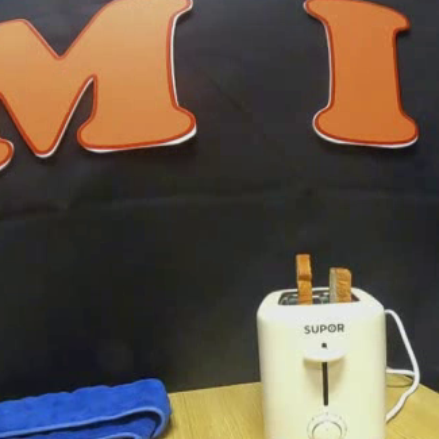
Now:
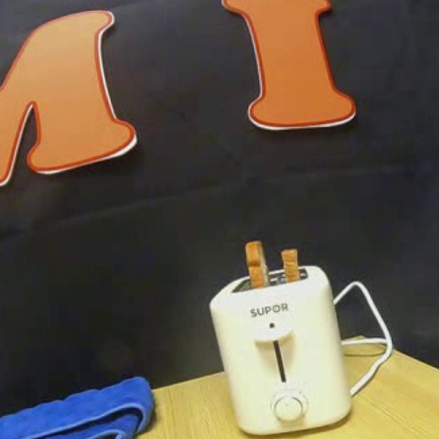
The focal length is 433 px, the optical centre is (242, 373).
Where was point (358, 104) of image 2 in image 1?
[421, 129]
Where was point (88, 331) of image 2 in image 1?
[109, 324]
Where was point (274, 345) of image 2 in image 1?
[323, 366]
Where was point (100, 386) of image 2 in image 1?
[112, 384]
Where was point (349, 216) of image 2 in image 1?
[394, 241]
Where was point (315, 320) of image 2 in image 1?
[367, 345]
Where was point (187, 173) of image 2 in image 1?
[241, 174]
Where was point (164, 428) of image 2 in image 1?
[180, 437]
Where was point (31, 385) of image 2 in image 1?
[38, 373]
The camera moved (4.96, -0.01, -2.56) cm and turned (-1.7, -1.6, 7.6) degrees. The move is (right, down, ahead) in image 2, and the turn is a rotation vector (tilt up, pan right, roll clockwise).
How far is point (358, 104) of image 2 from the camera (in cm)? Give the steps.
Same point in image 1: (421, 129)
Lens distortion: too large to triangulate
Depth by eye ≈ 52.2 cm
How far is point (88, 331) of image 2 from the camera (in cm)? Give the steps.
Same point in image 1: (109, 324)
Lens distortion: too large to triangulate
Depth by eye ≈ 62.6 cm
